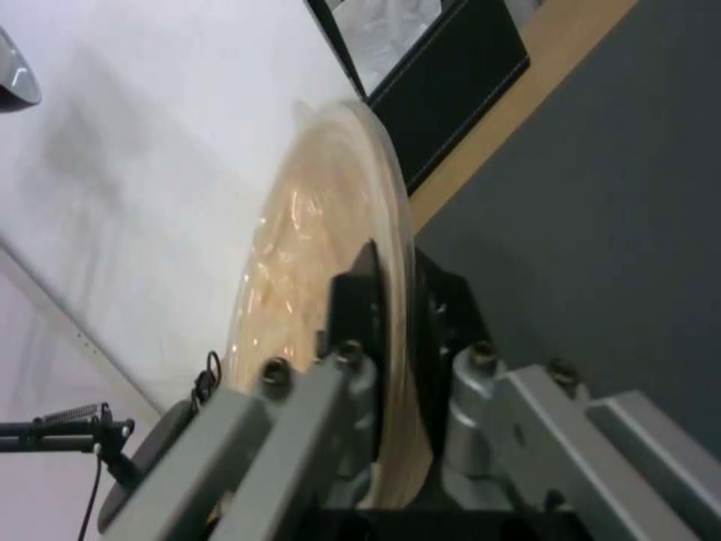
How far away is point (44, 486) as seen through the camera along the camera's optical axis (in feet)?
2.106

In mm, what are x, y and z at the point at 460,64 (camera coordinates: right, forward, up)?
(108, 392, 169)

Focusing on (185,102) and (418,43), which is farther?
(185,102)

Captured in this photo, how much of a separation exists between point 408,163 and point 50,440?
1.658 feet

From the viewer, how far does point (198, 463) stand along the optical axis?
0.228ft

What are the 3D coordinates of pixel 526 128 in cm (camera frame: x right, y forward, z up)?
(13.7, 30.0, 9.0)

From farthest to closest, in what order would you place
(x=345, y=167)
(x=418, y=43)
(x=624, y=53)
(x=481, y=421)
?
(x=418, y=43)
(x=624, y=53)
(x=345, y=167)
(x=481, y=421)

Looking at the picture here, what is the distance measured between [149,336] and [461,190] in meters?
0.578

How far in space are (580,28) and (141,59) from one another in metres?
0.562

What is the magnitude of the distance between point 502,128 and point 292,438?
1.119ft

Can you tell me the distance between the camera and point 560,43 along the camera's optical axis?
1.230 ft

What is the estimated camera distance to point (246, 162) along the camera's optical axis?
570mm

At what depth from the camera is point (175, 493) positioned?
0.211 ft

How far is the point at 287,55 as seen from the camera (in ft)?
1.754

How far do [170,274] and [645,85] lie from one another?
63.3 centimetres

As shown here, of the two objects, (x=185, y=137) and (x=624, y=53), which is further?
(x=185, y=137)

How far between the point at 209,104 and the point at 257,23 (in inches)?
4.48

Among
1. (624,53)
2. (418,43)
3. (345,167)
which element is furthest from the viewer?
(418,43)

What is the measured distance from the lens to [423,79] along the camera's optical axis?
39.2 cm

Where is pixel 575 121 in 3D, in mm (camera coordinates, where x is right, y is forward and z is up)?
(150, 252, 80)

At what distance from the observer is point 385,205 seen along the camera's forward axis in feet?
0.456

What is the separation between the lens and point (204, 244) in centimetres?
60.1
